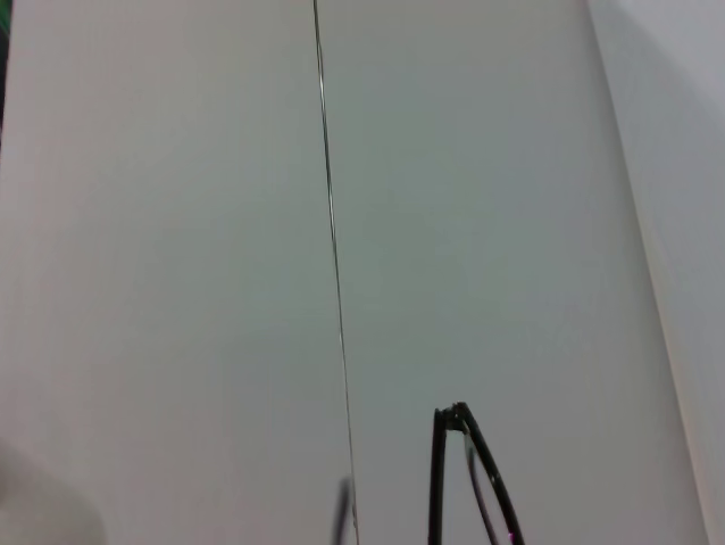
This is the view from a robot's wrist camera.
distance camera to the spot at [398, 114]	82.8 cm
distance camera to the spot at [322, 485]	73.6 cm
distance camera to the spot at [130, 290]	76.9 cm
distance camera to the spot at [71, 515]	70.5 cm
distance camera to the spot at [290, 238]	79.9 cm
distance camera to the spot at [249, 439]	74.0 cm
